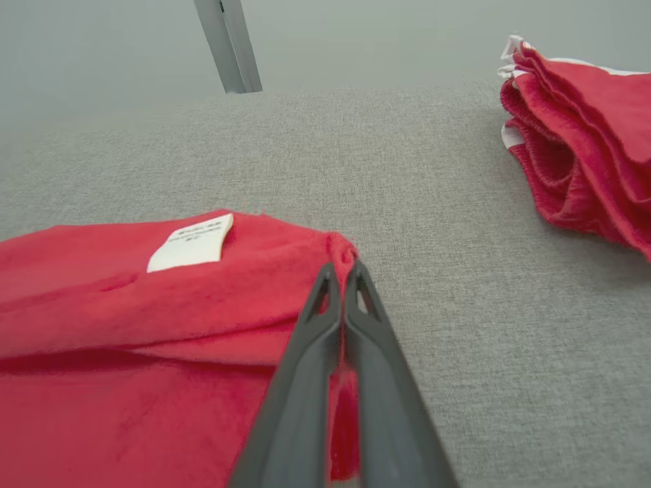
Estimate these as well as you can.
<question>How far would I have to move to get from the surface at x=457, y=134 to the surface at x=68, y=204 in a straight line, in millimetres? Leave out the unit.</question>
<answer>285</answer>
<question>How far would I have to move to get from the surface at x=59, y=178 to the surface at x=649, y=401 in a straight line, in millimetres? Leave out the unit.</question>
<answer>385</answer>
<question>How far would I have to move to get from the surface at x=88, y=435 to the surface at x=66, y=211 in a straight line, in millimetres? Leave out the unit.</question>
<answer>168</answer>
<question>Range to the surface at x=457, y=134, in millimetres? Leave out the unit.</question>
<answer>248</answer>
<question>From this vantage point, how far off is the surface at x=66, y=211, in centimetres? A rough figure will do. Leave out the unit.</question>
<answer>23</answer>
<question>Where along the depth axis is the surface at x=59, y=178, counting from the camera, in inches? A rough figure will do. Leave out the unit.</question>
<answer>10</answer>
